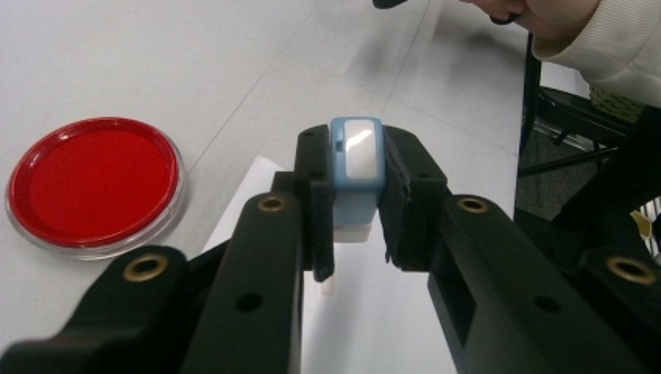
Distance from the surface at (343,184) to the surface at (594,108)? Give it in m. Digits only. 0.834
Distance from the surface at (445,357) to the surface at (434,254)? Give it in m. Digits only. 0.115
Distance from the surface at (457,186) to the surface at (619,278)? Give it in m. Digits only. 0.175
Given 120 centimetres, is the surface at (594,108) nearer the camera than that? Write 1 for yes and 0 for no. 1
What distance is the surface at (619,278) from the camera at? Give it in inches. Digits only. 2.4
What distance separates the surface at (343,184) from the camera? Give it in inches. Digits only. 3.9
